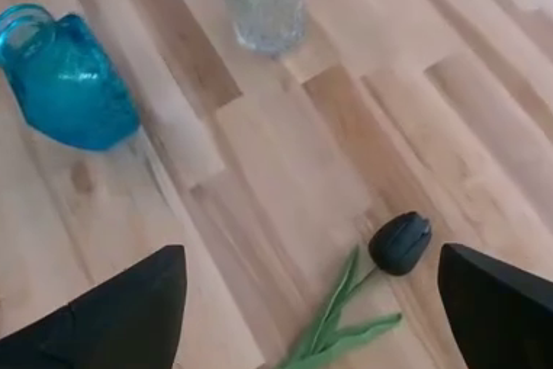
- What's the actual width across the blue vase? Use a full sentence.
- The real-world width of the blue vase is close to 6 cm.
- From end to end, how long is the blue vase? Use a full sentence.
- Taking its longest dimension, the blue vase measures about 12 cm.
